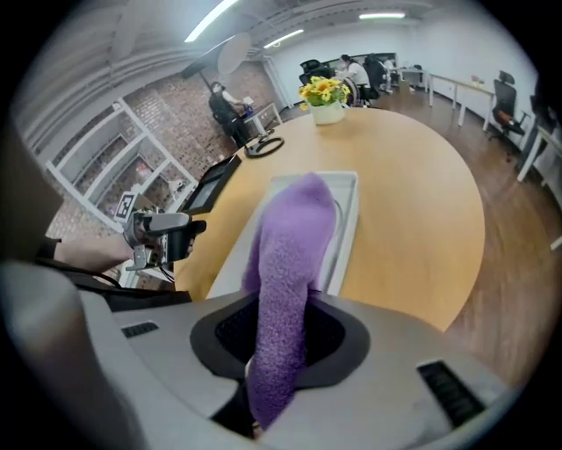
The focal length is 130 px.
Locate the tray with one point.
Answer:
(347, 189)

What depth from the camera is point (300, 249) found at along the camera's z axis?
0.086 meters

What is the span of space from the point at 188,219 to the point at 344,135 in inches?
18.35

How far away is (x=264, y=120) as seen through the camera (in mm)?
3358

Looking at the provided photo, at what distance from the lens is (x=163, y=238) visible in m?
0.230

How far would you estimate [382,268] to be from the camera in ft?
0.474

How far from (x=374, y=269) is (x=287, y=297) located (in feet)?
0.473

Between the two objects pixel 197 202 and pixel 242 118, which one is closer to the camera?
pixel 197 202

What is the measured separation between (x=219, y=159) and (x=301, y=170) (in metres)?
2.755

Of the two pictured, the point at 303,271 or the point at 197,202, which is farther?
the point at 197,202

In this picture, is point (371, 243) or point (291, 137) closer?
point (371, 243)

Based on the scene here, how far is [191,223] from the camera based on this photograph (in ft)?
0.820

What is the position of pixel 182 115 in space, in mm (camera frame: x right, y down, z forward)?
(-1784, -1905, 1655)

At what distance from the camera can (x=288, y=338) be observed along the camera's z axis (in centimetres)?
6.4

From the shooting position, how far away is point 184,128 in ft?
5.769

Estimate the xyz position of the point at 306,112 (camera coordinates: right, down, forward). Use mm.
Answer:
(723, -3218, 3212)

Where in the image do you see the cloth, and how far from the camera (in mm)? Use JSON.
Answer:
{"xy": [290, 256], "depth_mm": 83}

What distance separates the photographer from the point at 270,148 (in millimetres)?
508

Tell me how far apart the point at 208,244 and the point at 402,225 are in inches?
16.66
